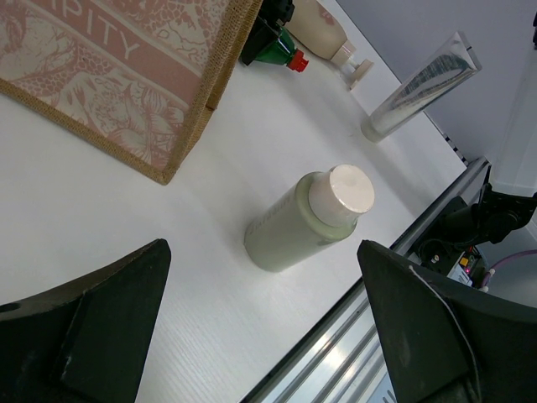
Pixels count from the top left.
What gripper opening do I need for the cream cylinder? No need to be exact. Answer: The estimated width of the cream cylinder is 6 cm.
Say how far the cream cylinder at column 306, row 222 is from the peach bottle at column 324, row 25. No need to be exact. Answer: The actual distance between the cream cylinder and the peach bottle is close to 44 cm.
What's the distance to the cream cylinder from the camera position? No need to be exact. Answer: From where the picture was taken, the cream cylinder is about 28 cm away.
